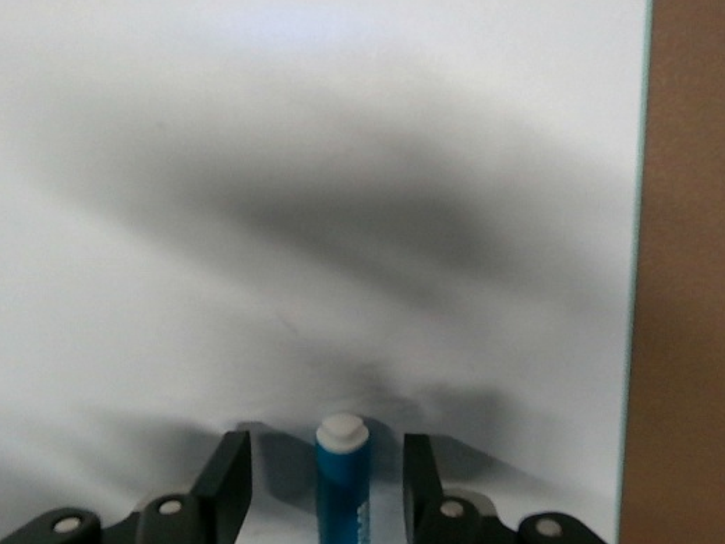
Operator: Depth to the blue marker, please. In inches, please. Leave out the unit.
Robot: 6.0
